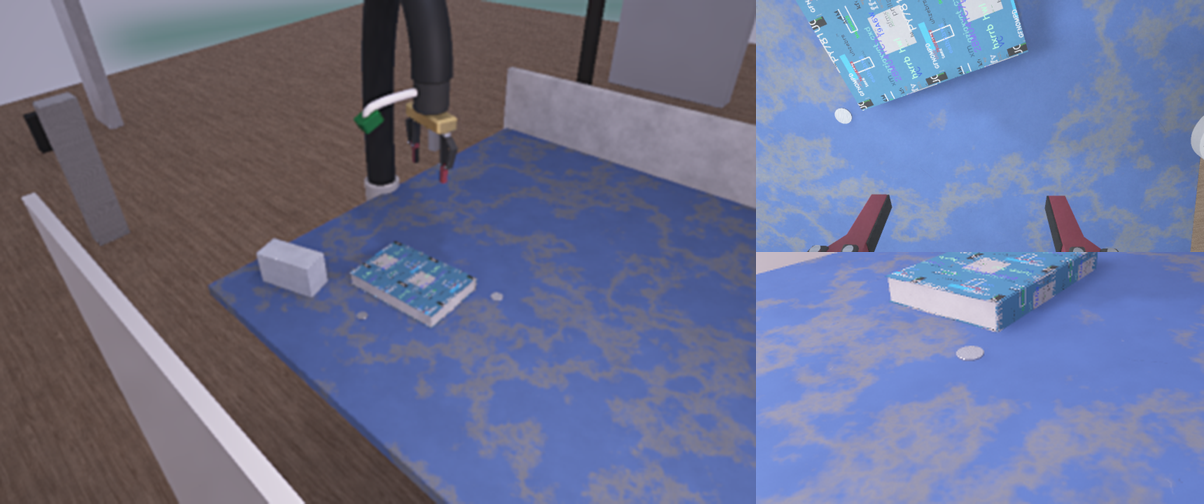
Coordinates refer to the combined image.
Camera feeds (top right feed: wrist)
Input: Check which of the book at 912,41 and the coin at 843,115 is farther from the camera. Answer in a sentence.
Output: The coin, it's more distant.
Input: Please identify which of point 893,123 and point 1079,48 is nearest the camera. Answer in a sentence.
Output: Point 1079,48 is nearer.
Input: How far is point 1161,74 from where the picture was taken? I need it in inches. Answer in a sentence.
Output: I'd estimate 12.9 inches.
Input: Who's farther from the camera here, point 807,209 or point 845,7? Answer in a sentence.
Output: Point 807,209 is further away.
